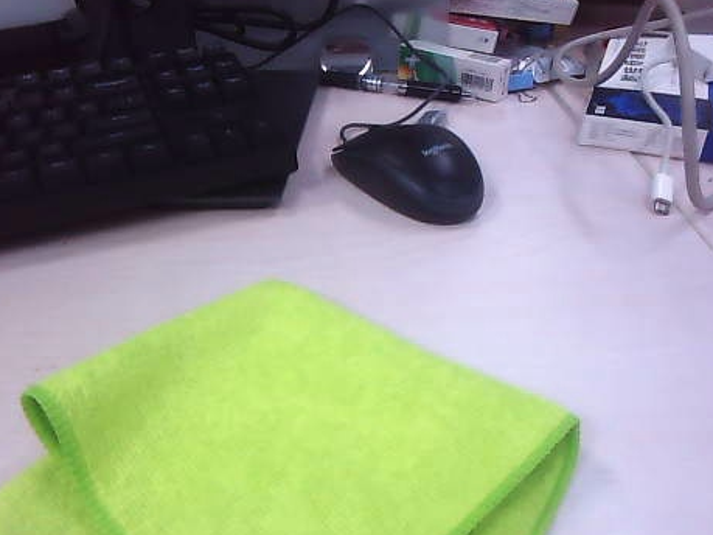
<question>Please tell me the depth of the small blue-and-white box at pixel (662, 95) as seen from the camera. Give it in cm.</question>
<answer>50 cm.</answer>
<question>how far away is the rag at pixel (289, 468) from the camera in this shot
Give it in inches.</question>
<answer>10 in.</answer>
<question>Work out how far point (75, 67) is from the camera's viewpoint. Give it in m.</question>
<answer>0.46 m.</answer>
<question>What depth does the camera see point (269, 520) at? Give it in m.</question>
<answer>0.22 m.</answer>
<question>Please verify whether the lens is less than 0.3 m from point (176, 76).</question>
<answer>No.</answer>
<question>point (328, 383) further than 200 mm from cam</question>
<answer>Yes.</answer>
